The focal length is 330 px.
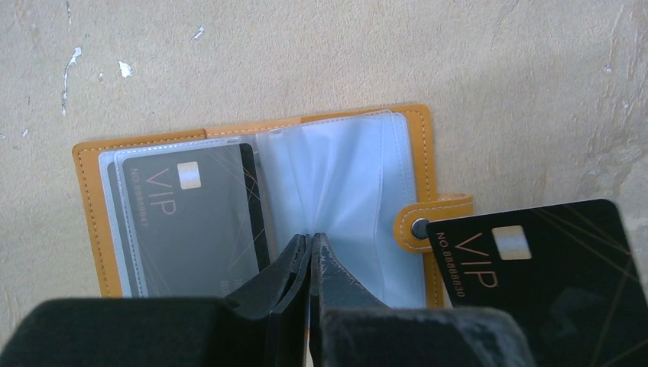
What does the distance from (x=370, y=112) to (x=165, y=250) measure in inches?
4.31

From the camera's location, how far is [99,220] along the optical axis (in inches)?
5.91

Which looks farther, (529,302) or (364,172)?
(364,172)

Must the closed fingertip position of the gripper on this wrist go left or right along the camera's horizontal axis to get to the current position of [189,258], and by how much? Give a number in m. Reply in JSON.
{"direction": "left", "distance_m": 0.053}

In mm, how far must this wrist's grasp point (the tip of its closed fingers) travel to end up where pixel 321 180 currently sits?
28

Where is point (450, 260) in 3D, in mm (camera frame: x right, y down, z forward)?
(43, 26, 115)

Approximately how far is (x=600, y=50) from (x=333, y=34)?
12.6 centimetres

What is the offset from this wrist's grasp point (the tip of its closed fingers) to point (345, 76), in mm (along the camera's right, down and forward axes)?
(15, -75, 1)

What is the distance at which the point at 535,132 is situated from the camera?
15.6 centimetres

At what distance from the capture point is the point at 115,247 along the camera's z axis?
0.145 meters

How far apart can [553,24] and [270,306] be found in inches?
6.88

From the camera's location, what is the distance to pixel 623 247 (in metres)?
0.082

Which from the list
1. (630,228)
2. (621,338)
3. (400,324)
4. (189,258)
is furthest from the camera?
(630,228)

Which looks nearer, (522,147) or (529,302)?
(529,302)

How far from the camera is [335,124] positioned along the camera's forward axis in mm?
147

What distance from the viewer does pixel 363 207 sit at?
150 millimetres

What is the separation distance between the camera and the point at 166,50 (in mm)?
145

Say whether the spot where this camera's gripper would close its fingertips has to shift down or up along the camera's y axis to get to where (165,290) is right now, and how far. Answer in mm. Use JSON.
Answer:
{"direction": "down", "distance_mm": 20}

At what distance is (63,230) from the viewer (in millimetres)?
151

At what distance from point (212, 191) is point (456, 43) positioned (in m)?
0.129

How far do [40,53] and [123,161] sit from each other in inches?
2.44

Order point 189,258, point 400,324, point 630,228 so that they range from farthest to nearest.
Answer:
point 630,228
point 189,258
point 400,324

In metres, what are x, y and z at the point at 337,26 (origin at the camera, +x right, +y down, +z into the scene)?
(0.004, -0.072, 0.147)

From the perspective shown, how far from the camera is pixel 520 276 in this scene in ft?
0.328

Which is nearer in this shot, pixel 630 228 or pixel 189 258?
pixel 189 258

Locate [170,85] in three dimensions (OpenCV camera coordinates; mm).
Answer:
(-71, -46, 147)
